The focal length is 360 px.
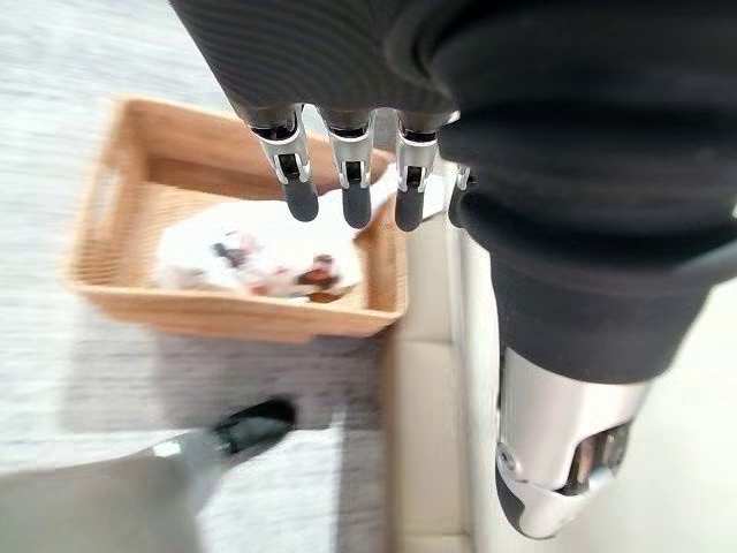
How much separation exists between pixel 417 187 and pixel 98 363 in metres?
0.571

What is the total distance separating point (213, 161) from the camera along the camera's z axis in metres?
0.551

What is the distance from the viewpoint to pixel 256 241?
1.392 feet

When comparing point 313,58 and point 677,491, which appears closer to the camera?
point 313,58

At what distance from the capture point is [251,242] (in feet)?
1.387

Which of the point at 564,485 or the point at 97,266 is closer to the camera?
the point at 564,485

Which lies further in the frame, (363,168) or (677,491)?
(677,491)

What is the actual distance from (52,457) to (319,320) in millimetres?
398

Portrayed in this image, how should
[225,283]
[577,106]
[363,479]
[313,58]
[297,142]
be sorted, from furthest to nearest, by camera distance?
1. [363,479]
2. [225,283]
3. [297,142]
4. [313,58]
5. [577,106]

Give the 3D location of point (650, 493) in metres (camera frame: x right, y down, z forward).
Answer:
(0.249, 0.179, 0.328)

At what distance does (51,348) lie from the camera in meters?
0.513

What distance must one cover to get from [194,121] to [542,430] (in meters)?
0.566

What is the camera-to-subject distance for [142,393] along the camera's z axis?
530 mm

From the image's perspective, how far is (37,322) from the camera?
0.518 meters

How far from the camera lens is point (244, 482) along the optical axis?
54.2 cm

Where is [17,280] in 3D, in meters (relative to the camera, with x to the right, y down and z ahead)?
(-0.524, -0.024, 0.526)

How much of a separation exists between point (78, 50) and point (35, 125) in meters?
0.191

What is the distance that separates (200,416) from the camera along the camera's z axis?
546 millimetres

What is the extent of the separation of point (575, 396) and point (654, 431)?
360 mm

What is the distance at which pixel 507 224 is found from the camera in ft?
0.220

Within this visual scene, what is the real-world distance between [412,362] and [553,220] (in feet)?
1.342

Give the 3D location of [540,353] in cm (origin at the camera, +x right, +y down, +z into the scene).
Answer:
(3.3, 1.1, 7.2)

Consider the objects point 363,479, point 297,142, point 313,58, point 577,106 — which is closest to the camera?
point 577,106
